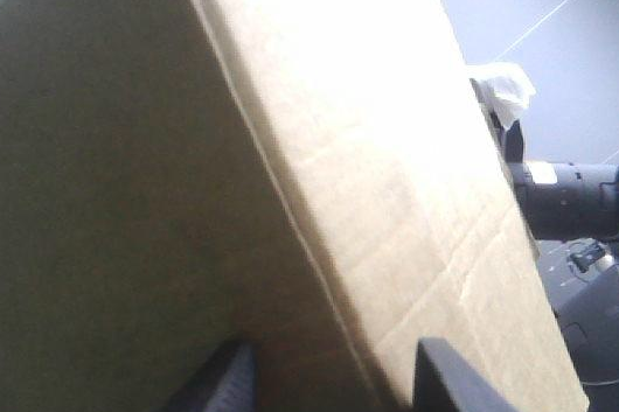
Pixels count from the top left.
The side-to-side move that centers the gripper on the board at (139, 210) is 3.9 cm left.
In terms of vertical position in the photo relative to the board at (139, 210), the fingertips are further down.
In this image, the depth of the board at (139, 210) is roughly 11.4 cm.
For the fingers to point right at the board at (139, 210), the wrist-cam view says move up.
